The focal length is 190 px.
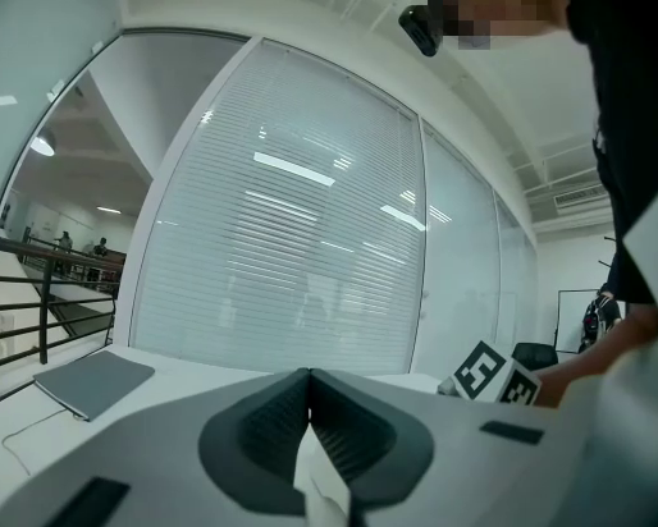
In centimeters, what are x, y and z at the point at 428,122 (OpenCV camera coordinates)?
(68.2, -94.5, 108.5)

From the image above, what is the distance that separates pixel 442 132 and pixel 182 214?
1.615 metres

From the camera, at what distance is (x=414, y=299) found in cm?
81.0

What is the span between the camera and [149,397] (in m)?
0.221

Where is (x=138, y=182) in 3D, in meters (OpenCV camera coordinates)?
(-2.648, -1.215, 1.877)

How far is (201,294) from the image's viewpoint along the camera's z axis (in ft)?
1.568

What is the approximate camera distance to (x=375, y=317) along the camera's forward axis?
0.716 meters

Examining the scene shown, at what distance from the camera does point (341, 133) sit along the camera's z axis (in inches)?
30.11

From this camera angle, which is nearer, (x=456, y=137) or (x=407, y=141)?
(x=407, y=141)

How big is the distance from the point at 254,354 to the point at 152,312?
0.328 m

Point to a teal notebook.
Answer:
[94,381]

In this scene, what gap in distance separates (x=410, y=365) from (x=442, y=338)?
0.838 feet

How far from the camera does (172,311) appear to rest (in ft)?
1.424

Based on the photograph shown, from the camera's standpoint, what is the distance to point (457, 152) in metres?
1.233

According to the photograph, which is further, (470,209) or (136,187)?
(136,187)

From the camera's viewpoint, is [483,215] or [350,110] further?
[483,215]

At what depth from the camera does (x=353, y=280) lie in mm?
694

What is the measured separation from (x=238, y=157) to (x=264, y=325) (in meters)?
0.564
